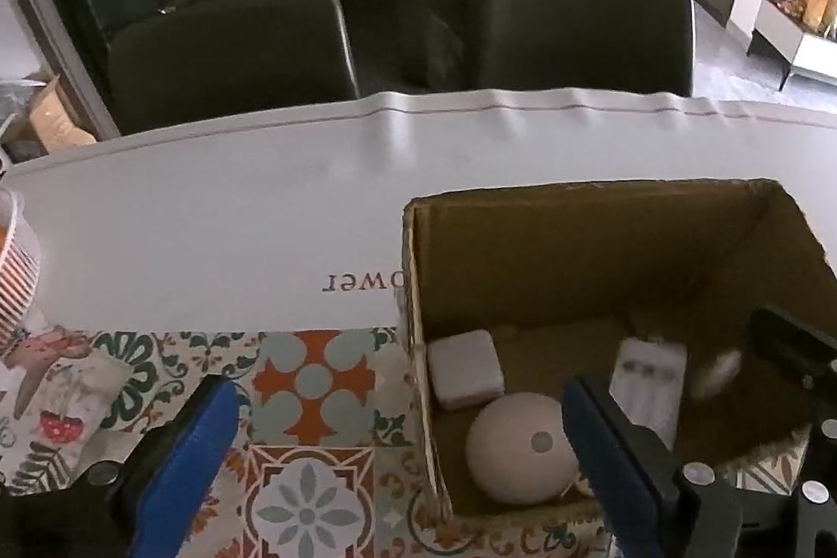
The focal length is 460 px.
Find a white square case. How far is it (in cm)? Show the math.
Location: (463, 368)
Endpoints: (456, 335), (474, 405)
Size in the image = sqrt((474 - 456)^2 + (405 - 335)^2) = 72 px
Actual size: about 4.7 cm
Depth = focal length * actual size / size in the image = 460 * 4.7 / 72 = 30.0 cm
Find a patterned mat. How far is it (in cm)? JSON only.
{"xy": [316, 482], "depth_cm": 28.4}
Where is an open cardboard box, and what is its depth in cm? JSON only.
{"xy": [593, 192], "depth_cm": 21.6}
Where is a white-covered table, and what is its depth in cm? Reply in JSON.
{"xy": [256, 198], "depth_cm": 44.5}
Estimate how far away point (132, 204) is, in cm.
46.0
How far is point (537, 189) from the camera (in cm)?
21.7
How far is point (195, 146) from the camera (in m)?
0.506
